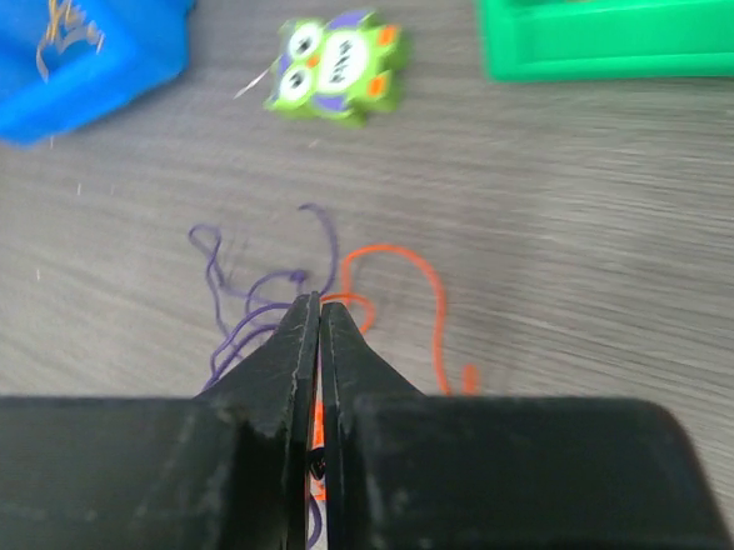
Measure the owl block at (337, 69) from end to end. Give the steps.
True size ≈ 5.6 cm
Edges: (329, 119), (347, 12)
Size in pixels = √((347 − 329)² + (119 − 12)²) = 109 px
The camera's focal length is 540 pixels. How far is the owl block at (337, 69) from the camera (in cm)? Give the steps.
Distance from the camera = focal length × true size / size in pixels = 540 × 5.6 / 109 = 27.7 cm
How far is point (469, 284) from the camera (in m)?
0.243
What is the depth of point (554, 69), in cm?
20.3
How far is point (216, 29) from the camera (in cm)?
34.0
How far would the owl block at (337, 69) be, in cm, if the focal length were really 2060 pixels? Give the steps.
Distance from the camera = focal length × true size / size in pixels = 2060 × 5.6 / 109 = 105.8 cm
